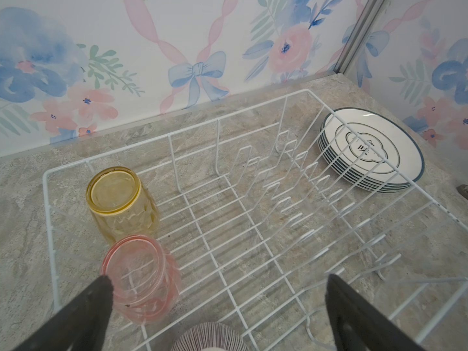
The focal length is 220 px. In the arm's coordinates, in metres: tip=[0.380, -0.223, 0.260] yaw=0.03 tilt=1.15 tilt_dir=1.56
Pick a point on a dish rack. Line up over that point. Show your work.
Dish rack: at (267, 223)
Going straight down, the gripper lands at: (204, 328)
Offset right in the picture ~ 0.106 m
Offset up in the picture ~ 0.140 m
Picture right, in the arm's axes = (cos(yaw), sin(yaw)) = (cos(0.03), sin(0.03)) = (1.000, 0.030)
Picture up, in the arm's axes = (-sin(yaw), cos(yaw)) = (-0.030, 1.000)
Move = offset right * picture right + offset up * picture up = 0.106 * (1.000, 0.030) + 0.140 * (-0.030, 1.000) = (0.102, 0.143) m
Target = tip + move = (0.380, -0.223) + (0.102, 0.143) = (0.482, -0.080) m
Distance to move = sqrt(0.102**2 + 0.143**2) = 0.176 m
Lined up before moving (within 0.02 m)? 0.176 >= 0.02, so no
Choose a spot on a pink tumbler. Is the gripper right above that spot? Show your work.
Pink tumbler: at (140, 266)
Going straight down, the gripper lands at: (204, 328)
Offset right in the picture ~ -0.069 m
Offset up in the picture ~ 0.045 m
Picture right, in the arm's axes = (cos(yaw), sin(yaw)) = (cos(0.03), sin(0.03)) = (1.000, 0.030)
Picture up, in the arm's axes = (-sin(yaw), cos(yaw)) = (-0.030, 1.000)
Move = offset right * picture right + offset up * picture up = -0.069 * (1.000, 0.030) + 0.045 * (-0.030, 1.000) = (-0.070, 0.043) m
Target = tip + move = (0.380, -0.223) + (-0.070, 0.043) = (0.310, -0.180) m
Distance to move = sqrt((-0.070)**2 + 0.043**2) = 0.082 m
Lined up (within 0.02 m)? 0.082 >= 0.02, so no
